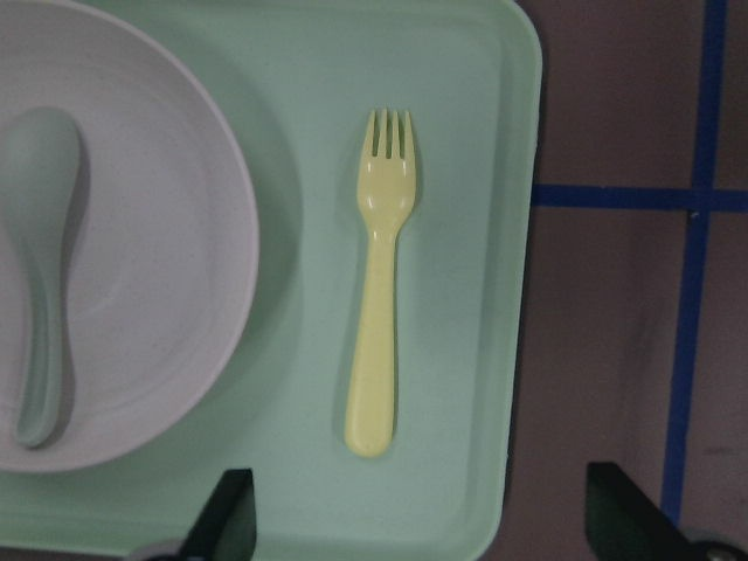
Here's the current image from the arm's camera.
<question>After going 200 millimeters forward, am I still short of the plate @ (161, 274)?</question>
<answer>No.</answer>
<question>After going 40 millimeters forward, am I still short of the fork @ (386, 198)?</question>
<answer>Yes.</answer>
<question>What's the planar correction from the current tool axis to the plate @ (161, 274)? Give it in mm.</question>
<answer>left 111; up 52</answer>
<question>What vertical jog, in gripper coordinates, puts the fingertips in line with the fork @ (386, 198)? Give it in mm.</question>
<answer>up 86</answer>
